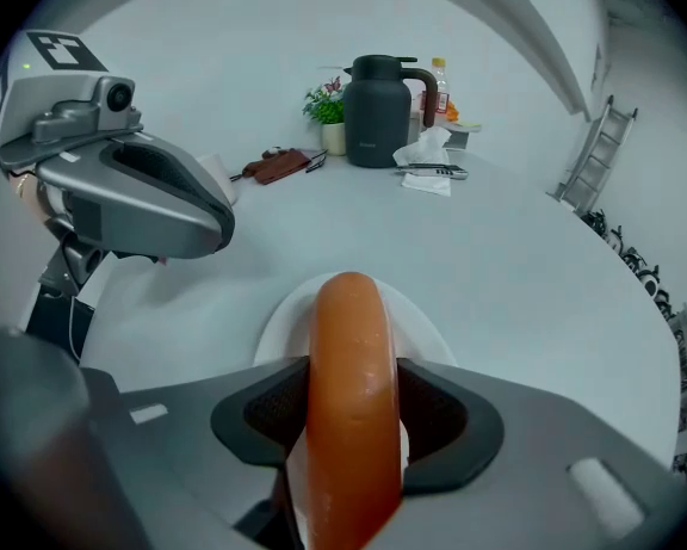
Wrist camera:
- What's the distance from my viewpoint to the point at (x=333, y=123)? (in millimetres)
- 355 millimetres
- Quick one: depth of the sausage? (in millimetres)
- 82 millimetres
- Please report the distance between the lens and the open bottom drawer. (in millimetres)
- open bottom drawer not visible
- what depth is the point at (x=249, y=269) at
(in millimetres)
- 180 millimetres
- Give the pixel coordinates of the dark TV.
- can't see any dark TV
